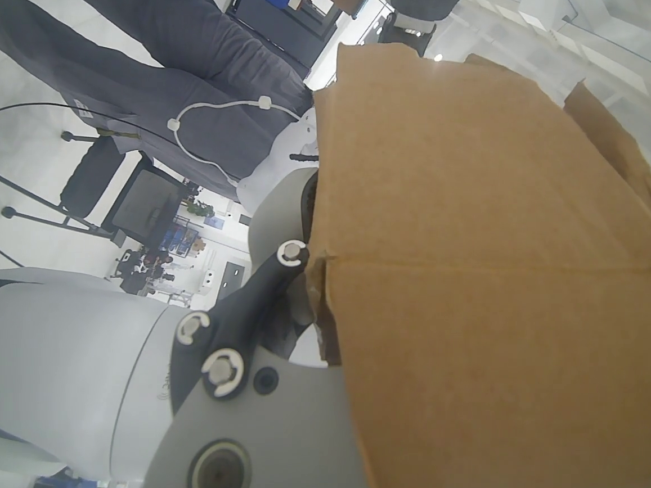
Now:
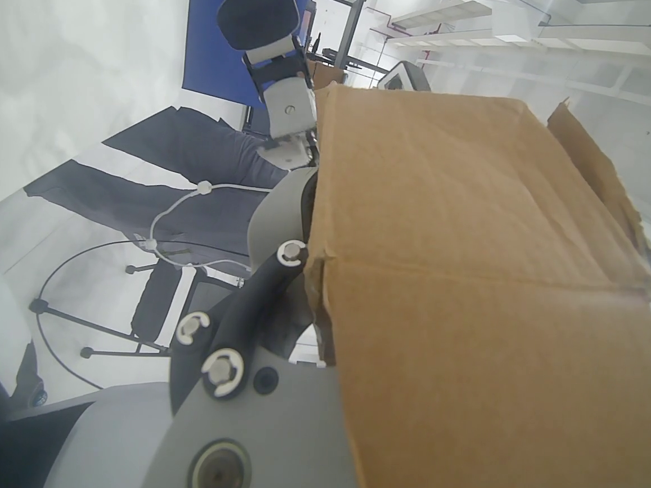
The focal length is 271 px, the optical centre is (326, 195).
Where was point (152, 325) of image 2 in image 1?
[84, 202]
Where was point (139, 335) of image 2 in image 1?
[69, 208]
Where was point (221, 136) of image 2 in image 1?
[202, 13]
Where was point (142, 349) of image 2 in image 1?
[70, 222]
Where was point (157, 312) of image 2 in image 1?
[92, 190]
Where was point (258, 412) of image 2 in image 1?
on the gripper
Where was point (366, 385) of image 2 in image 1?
moved
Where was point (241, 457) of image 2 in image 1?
on the gripper
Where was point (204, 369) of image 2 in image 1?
on the gripper
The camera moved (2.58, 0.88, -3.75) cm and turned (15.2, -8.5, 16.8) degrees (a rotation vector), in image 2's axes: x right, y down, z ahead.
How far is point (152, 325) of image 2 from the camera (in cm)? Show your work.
Match in image 1: (84, 202)
Lens distortion: too large to triangulate
Depth by eye ≈ 127.3 cm
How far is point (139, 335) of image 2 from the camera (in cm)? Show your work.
Match in image 1: (69, 208)
Lens distortion: too large to triangulate
Depth by eye ≈ 122.7 cm
